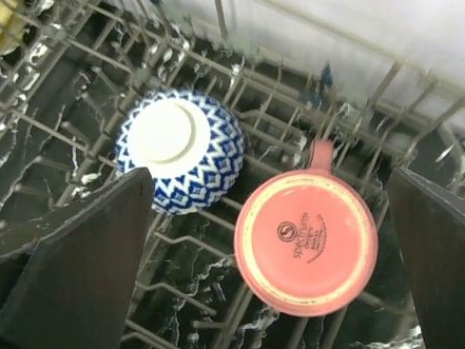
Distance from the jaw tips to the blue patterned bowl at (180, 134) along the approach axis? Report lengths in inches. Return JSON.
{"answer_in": 4.9}
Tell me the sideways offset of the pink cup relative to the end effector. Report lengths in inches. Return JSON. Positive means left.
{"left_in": -0.8}
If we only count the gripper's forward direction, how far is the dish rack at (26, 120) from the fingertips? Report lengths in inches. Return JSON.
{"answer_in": 7.9}
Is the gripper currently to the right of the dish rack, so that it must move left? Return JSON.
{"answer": true}
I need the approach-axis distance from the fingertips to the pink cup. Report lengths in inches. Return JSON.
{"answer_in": 1.1}
